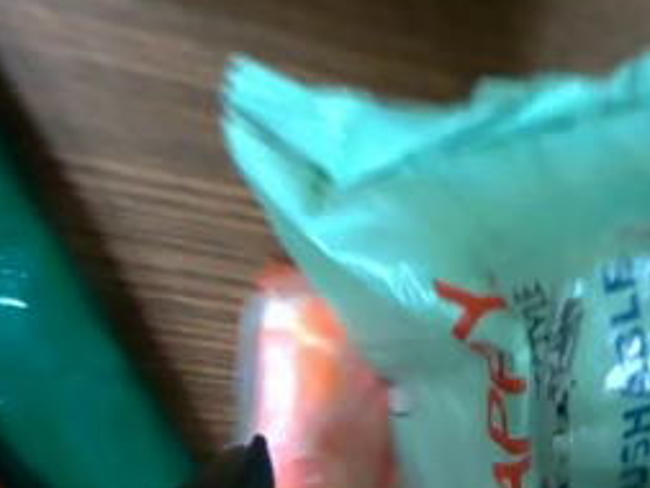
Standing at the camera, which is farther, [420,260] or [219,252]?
[219,252]

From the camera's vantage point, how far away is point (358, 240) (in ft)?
0.282

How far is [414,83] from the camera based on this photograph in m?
0.135

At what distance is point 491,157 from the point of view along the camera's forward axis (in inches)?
3.44

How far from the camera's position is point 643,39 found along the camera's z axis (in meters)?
0.136

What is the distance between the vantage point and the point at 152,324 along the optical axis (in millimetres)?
142

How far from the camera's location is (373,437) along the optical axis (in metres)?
0.120

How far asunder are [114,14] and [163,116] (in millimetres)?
17

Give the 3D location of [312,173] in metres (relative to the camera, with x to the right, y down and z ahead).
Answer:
(-0.001, -0.007, 0.089)

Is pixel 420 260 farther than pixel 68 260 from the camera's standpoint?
No

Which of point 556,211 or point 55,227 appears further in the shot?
point 55,227

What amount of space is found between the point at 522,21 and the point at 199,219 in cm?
6.2

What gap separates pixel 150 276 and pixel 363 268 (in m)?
0.063

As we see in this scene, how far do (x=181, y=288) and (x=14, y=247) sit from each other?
0.026 m

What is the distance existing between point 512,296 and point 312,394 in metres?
0.045

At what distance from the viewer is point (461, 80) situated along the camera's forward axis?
136 mm

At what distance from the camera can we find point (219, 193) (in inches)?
5.43

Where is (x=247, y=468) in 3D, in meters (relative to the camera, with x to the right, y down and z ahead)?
(-0.007, 0.023, 0.093)

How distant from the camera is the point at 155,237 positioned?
0.139m

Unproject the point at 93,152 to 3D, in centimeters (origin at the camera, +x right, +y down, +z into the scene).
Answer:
(-3.4, -1.4, 13.5)
